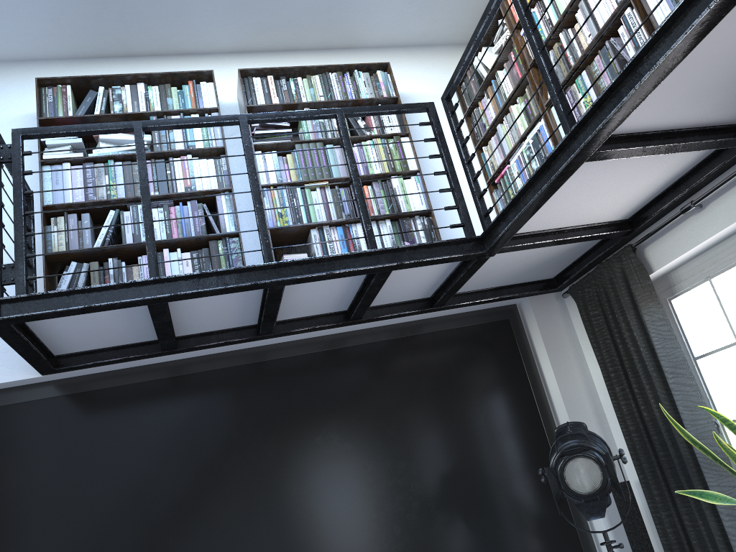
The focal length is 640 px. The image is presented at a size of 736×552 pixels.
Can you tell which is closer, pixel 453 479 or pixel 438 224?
pixel 453 479

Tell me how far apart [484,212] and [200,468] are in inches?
80.9

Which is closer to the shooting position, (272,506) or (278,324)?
(272,506)

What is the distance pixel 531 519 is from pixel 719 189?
84.2 inches

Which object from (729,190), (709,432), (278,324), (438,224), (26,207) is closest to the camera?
(729,190)

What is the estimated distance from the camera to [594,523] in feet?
12.4

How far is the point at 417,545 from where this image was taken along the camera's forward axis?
11.6 feet

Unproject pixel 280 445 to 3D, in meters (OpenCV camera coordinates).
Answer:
(-0.49, 1.10, 3.61)

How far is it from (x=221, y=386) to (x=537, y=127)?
240 cm

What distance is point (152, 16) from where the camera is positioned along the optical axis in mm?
4038

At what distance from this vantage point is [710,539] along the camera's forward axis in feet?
10.1

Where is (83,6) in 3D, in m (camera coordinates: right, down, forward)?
(-1.72, -1.47, 3.84)

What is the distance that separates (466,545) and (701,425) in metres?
1.43

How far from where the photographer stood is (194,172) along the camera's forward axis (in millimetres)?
3752

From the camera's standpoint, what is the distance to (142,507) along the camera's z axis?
3336mm

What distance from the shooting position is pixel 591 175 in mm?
2764

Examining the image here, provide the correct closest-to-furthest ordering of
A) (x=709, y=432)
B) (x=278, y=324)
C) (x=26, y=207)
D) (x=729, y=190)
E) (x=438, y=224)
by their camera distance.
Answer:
(x=729, y=190) → (x=709, y=432) → (x=26, y=207) → (x=278, y=324) → (x=438, y=224)

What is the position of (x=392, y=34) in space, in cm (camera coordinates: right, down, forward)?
(18, -160, 470)

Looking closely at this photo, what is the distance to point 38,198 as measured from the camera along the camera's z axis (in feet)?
12.4

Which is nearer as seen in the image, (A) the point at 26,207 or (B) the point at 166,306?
(B) the point at 166,306

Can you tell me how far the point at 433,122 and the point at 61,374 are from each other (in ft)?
7.97

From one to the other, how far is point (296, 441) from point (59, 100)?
2449 mm

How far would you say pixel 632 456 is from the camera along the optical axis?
11.7ft
